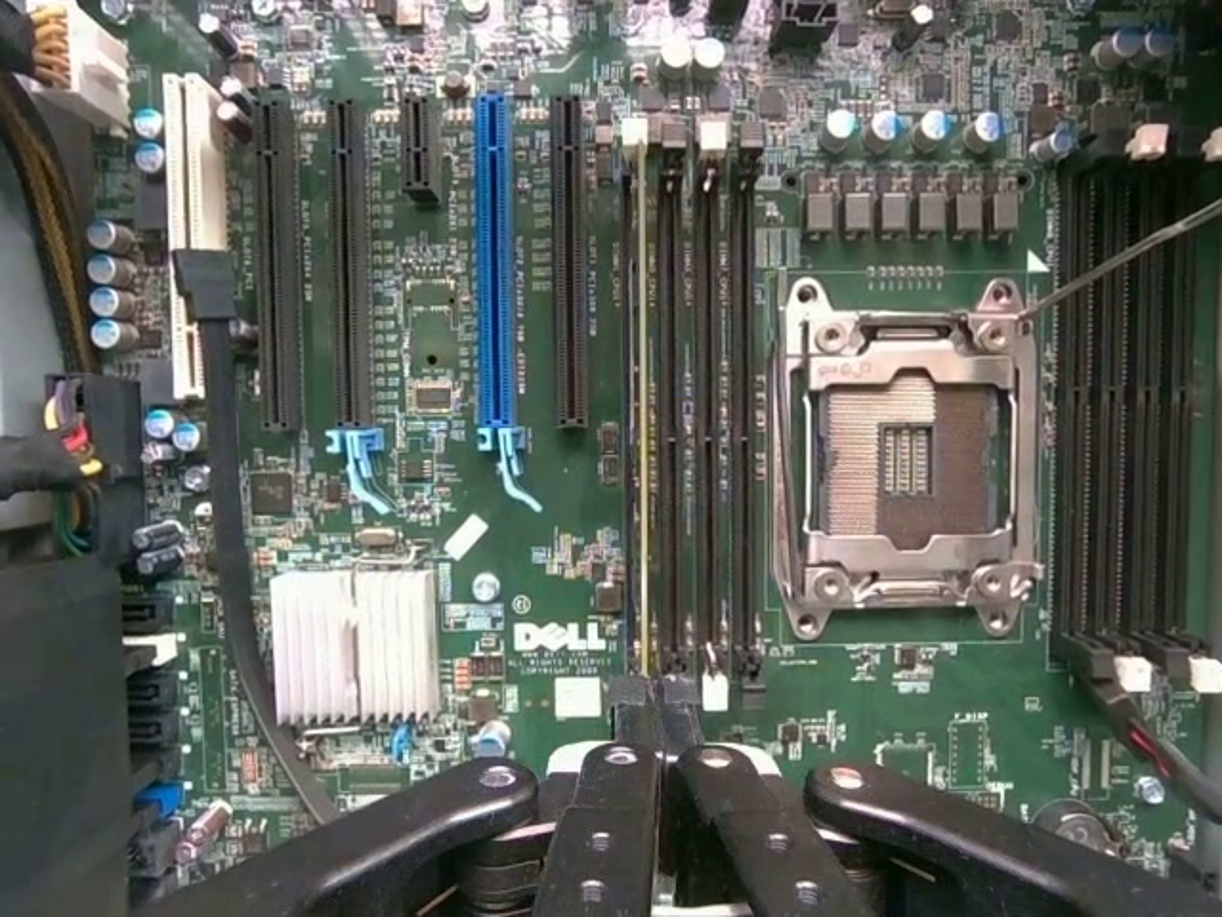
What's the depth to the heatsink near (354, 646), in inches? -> Approximately 8.4 inches
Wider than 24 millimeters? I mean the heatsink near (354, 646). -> Yes
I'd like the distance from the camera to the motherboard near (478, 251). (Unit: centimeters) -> Approximately 20.8 centimeters
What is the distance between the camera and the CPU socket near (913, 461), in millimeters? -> Approximately 215 millimeters
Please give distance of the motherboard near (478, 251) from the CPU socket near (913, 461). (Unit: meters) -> Approximately 0.137 meters
